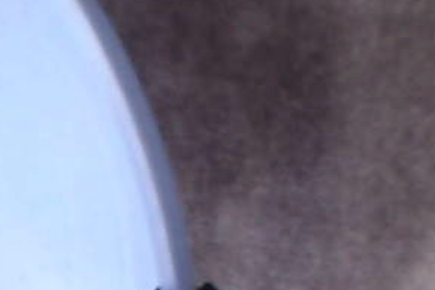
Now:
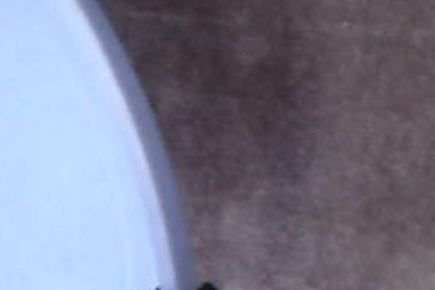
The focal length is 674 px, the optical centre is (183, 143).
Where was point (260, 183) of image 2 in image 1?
[261, 178]
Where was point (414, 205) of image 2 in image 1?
out of view
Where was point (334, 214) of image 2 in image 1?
[343, 217]
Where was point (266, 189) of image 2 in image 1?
[267, 185]
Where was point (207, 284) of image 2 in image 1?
on the gripper
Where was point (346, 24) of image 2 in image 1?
out of view
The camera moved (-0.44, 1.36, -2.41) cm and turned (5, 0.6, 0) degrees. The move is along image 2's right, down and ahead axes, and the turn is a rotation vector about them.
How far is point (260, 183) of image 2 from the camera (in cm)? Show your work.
Match in image 1: (261, 178)
Lens distortion: small
Without the rotation = (261, 178) rotated by (-5, -0.6, 0) degrees = (254, 237)
Disparity in y = 237 − 183 = 54 px
Pixels from centre = 237 − 143 = 94 px
Depth = (focal length × move down − pixels from centre × move ahead) / disparity = (674 × 1.36 − 94 × (-2.41)) / 54 = (916.64 − (-226.54)) / 54 = 1143.18 / 54 = 21.2 cm
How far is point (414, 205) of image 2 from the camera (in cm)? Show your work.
Match in image 1: out of view, so can't triangulate
Depth ≈ 18.5 cm
